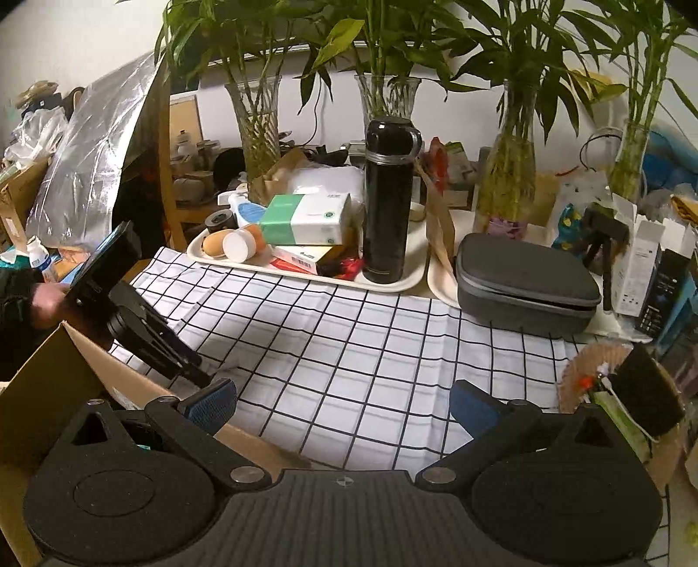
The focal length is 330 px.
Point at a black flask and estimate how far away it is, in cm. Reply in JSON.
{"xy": [393, 142], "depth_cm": 35.4}
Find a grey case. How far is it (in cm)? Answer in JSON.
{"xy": [529, 288], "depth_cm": 35.7}
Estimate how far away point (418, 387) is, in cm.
35.6
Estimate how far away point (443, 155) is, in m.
0.763
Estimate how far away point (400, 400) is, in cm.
34.7
